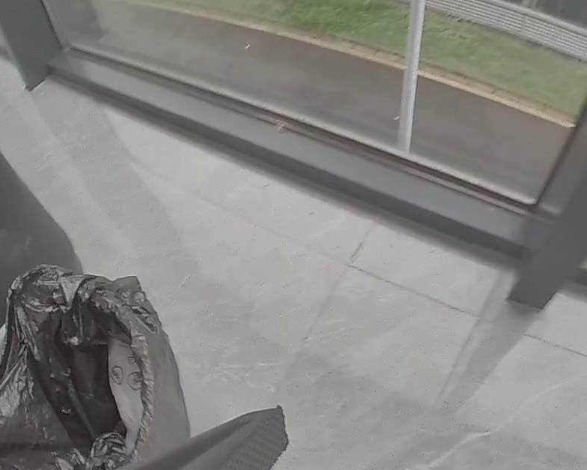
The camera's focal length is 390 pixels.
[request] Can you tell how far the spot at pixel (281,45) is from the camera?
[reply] Approximately 674 mm.
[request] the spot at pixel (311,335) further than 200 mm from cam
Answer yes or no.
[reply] Yes.
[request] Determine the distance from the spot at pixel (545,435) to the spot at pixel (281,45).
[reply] Approximately 761 mm.
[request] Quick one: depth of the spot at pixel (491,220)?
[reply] Approximately 592 mm.
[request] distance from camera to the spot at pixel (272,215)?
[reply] Approximately 736 mm.
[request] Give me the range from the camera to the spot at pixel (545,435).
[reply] Approximately 433 mm.
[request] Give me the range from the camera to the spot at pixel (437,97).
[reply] Approximately 554 mm.
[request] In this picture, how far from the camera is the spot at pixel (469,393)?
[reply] Approximately 495 mm.
